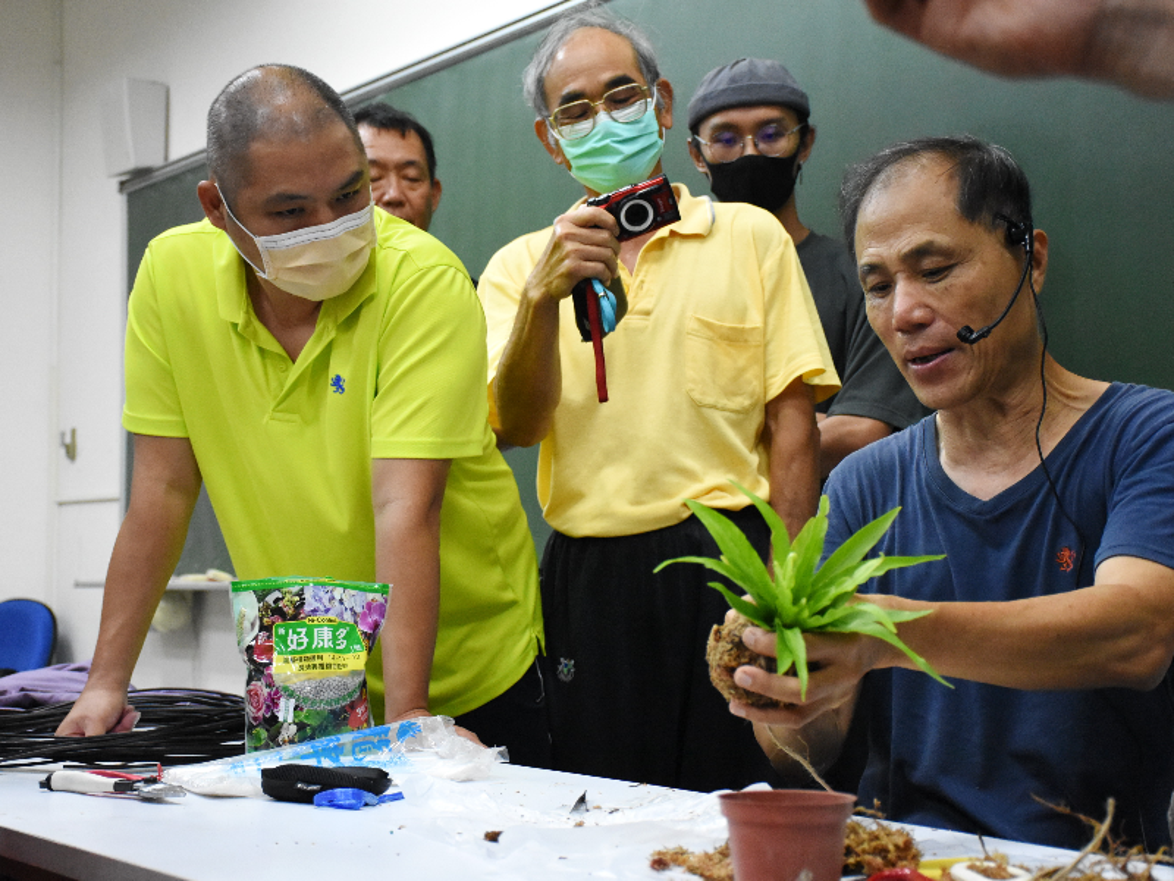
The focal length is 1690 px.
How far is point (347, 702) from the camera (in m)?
1.99
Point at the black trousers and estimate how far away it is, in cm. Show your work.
Pixel: (642, 660)
Edges: (615, 539), (671, 786)
Size in the image = √((671 - 615)² + (786 - 539)²) = 253 px
Physical size ≈ 37.1 cm
Depth = focal length · physical size / size in the image = 1690 · 37.1 / 253 = 247.8 cm
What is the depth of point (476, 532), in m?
2.30
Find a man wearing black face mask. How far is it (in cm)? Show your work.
Pixel: (765, 176)
Edges: (724, 65), (879, 438)
Size in the image = √((879 - 724)² + (438 - 65)²) = 404 px
Physical size ≈ 66.4 cm
Depth = focal length · physical size / size in the image = 1690 · 66.4 / 404 = 277.8 cm
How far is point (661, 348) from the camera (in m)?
2.52
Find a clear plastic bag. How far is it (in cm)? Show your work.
Pixel: (351, 749)
Edges: (163, 776), (504, 749)
Size in the image = √((504 - 163)² + (776 - 749)²) = 342 px
Physical size ≈ 39.0 cm
Depth = focal length · physical size / size in the image = 1690 · 39.0 / 342 = 192.7 cm
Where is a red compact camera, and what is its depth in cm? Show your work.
Pixel: (633, 222)
Edges: (598, 395), (659, 175)
Size in the image = √((659 - 598)² + (395 - 175)²) = 228 px
Physical size ≈ 32.6 cm
Depth = focal length · physical size / size in the image = 1690 · 32.6 / 228 = 241.6 cm
